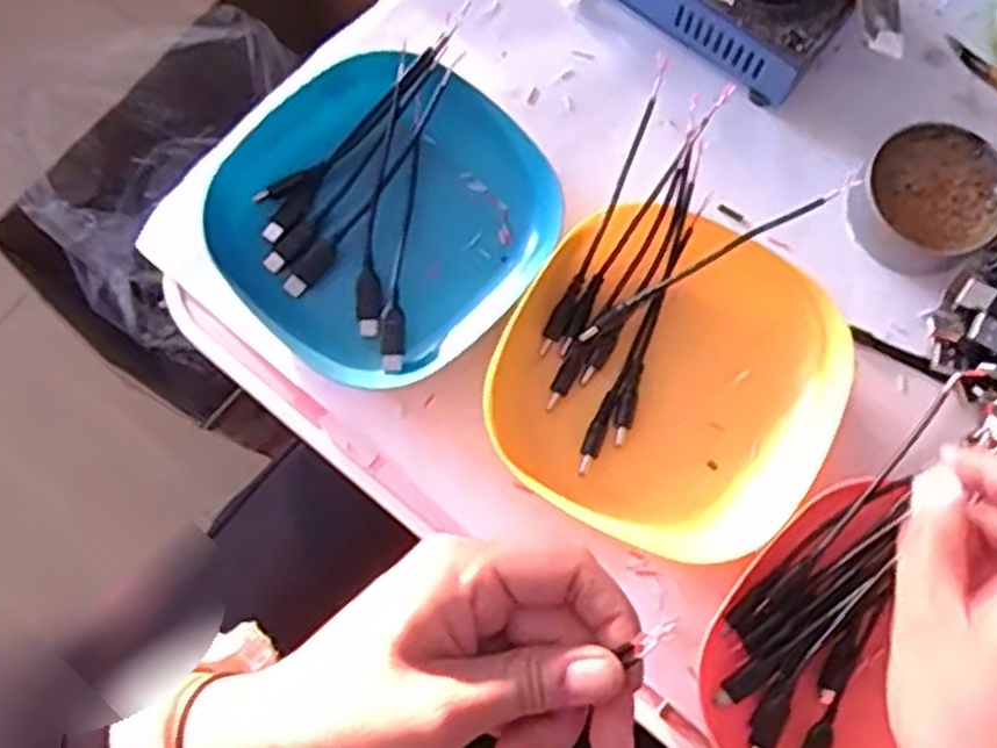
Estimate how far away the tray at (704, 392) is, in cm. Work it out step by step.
Edges: (516, 305), (826, 459)
Actual size ~ 15.0 cm
Size in the image = sqrt((826 - 516)**2 + (459 - 305)**2) = 346 px
Focal length ~ 880 px
Depth = focal length * actual size / size in the image = 880 * 15.0 / 346 = 38.2 cm
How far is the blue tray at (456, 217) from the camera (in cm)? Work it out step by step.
Edges: (269, 330), (495, 104)
Actual size ~ 14.6 cm
Size in the image = sqrt((495 - 269)**2 + (330 - 104)**2) = 320 px
Depth = focal length * actual size / size in the image = 880 * 14.6 / 320 = 40.1 cm
